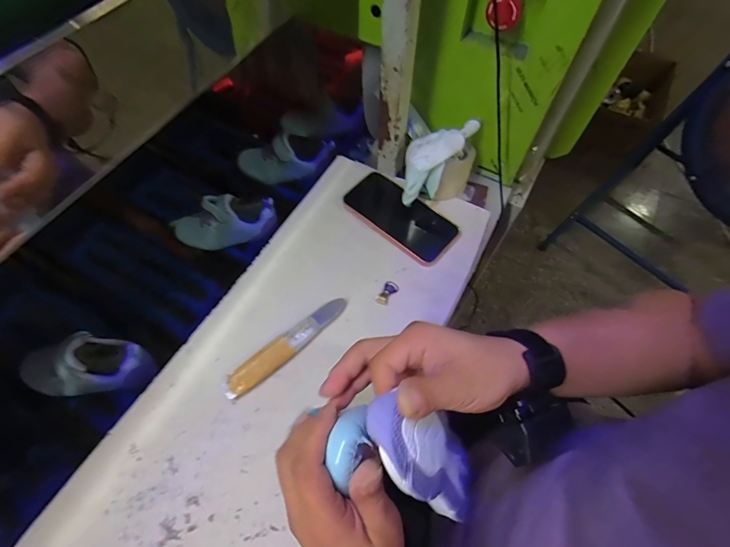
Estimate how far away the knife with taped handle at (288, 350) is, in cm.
42.3
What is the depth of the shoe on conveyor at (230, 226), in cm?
54.7
